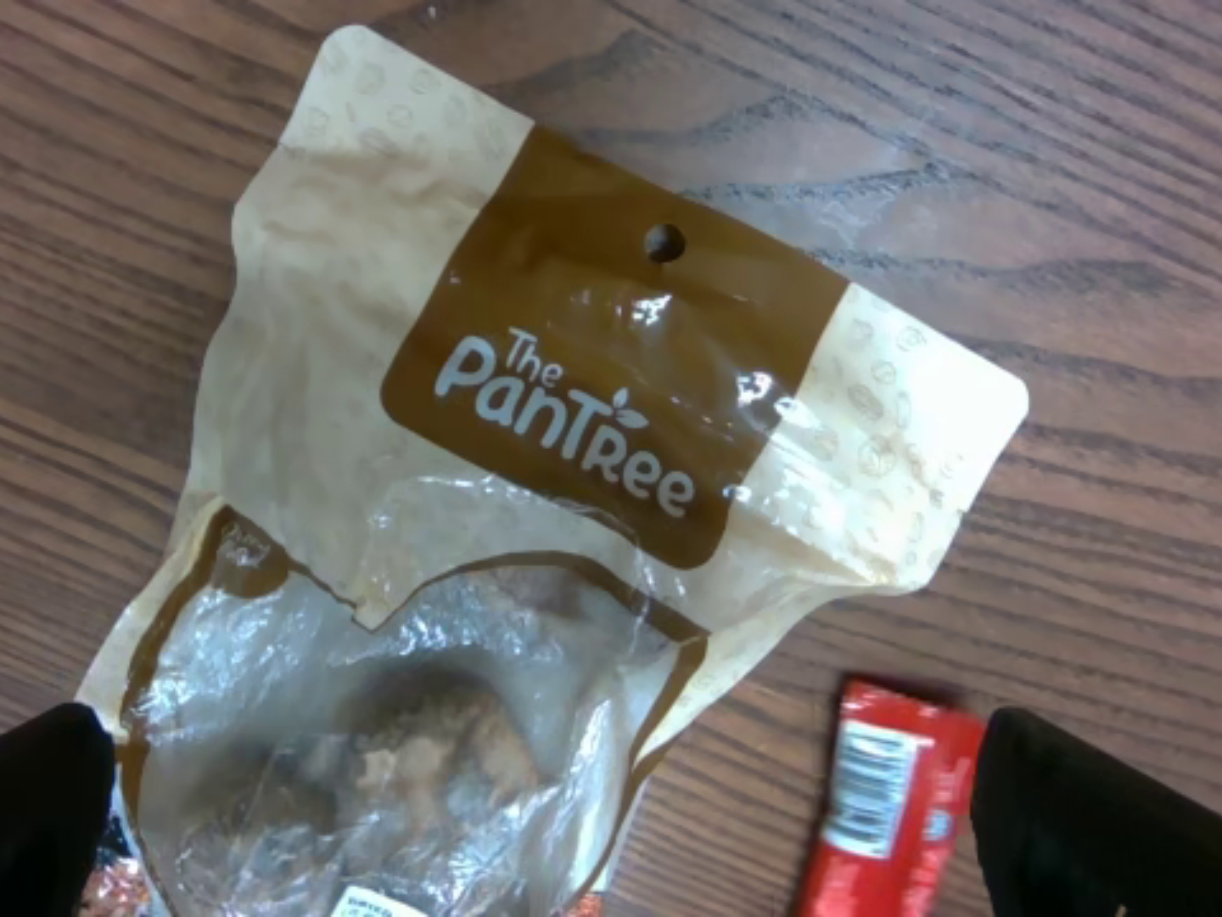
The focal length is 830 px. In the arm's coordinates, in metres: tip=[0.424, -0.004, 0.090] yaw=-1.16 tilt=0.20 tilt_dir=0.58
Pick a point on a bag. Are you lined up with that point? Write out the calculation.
Bag: at (581, 485)
Where the gripper would land: (539, 547)
Offset right in the picture ≈ 0.008 m
Offset up in the picture ≈ 0.014 m
Picture right, in the arm's axes = (cos(yaw), sin(yaw)) = (cos(-1.16), sin(-1.16)) = (0.399, -0.917)
Picture up, in the arm's axes = (-sin(yaw), cos(yaw)) = (0.917, 0.399)
Move = offset right × picture right + offset up × picture up = 0.008 × (0.399, -0.917) + 0.014 × (0.917, 0.399) = (0.016, -0.002) m
New position = tip + move = (0.424, -0.004) + (0.016, -0.002) = (0.440, -0.006) m
Length of the move = √(0.016² + (-0.002)²) = 0.016 m
Lined up (within 0.02 m)? 0.016 < 0.02, so yes
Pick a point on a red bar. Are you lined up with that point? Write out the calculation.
Red bar: at (882, 796)
Where the gripper would land: (539, 547)
Offset right in the picture ≈ 0.082 m
Offset up in the picture ≈ -0.068 m
Picture right, in the arm's axes = (cos(yaw), sin(yaw)) = (cos(-1.16), sin(-1.16)) = (0.399, -0.917)
Picture up, in the arm's axes = (-sin(yaw), cos(yaw)) = (0.917, 0.399)
Move = offset right × picture right + offset up × picture up = 0.082 × (0.399, -0.917) + (-0.068) × (0.917, 0.399) = (-0.030, -0.102) m
New position = tip + move = (0.424, -0.004) + (-0.030, -0.102) = (0.394, -0.106) m
Length of the move = √((-0.030)² + (-0.102)²) = 0.106 m
Lined up (within 0.02 m)? 0.106 ≥ 0.02, so no
